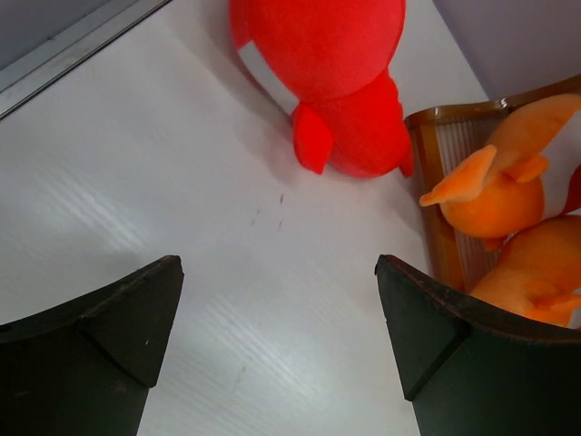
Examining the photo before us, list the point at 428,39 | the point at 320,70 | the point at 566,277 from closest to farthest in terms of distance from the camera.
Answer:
1. the point at 320,70
2. the point at 566,277
3. the point at 428,39

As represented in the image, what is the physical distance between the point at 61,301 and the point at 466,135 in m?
0.396

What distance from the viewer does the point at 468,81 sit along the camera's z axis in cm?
40.1

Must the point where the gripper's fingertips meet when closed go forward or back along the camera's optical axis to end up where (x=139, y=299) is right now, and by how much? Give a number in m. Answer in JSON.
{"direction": "back", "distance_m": 0.040}

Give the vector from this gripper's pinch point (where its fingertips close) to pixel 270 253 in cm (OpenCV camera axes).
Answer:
(-1.1, 0.7, 11.7)

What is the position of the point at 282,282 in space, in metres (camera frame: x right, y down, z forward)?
(-0.008, 0.045, 0.270)

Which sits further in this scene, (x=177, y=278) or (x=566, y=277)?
(x=566, y=277)

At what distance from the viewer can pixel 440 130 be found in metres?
0.362

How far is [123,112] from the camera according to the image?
22.1 cm

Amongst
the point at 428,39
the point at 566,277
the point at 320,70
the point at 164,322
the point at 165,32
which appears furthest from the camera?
the point at 428,39

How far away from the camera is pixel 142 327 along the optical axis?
112 millimetres

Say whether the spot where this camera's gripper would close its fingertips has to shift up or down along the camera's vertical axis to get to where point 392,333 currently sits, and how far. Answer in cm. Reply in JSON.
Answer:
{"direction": "down", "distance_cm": 2.5}

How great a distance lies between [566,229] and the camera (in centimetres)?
31.6

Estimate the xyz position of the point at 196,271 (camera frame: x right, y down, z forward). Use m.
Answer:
(-0.065, 0.032, 0.238)

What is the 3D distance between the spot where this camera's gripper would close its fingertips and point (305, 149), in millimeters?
105

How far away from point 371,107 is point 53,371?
0.219 m

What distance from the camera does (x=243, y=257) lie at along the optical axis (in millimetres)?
256

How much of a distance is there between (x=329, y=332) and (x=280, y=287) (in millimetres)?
59

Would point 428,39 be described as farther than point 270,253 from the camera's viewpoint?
Yes

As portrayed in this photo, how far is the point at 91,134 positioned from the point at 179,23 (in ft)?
0.325

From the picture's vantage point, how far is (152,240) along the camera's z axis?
226mm

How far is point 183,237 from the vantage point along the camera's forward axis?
0.235 meters

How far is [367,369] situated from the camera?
12.07 inches

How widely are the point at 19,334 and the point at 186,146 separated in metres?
0.185

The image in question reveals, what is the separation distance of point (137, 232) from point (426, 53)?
331mm

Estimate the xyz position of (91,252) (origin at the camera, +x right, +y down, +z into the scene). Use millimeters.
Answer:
(-119, 17, 208)
